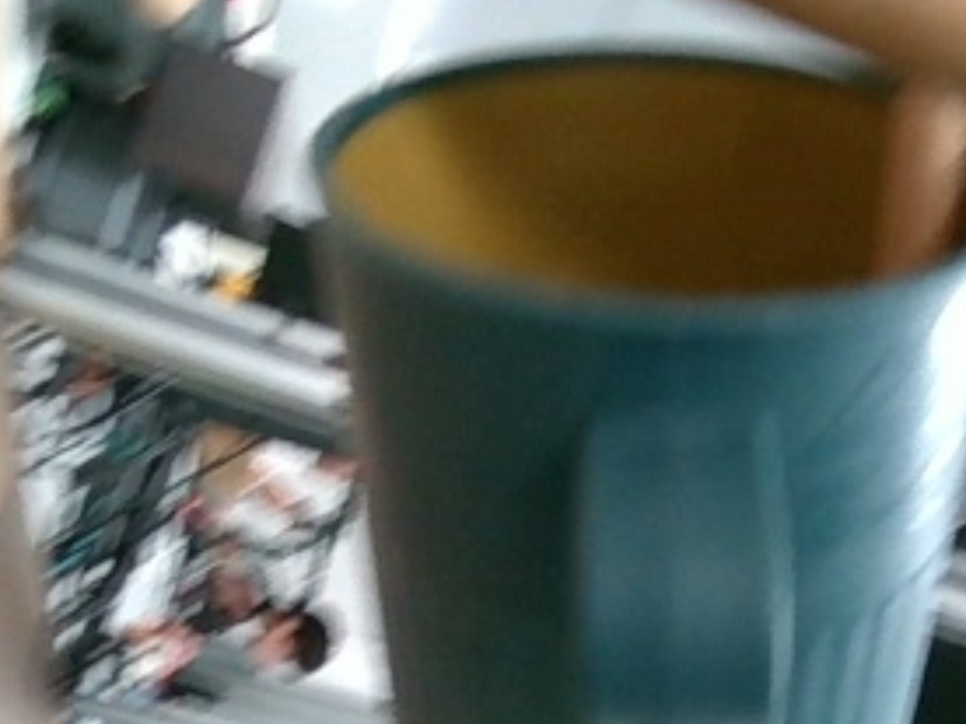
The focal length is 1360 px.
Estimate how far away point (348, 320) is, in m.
0.15
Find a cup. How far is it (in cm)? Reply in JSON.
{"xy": [652, 508], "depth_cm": 13.2}
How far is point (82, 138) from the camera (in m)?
0.78
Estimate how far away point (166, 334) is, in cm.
75.7
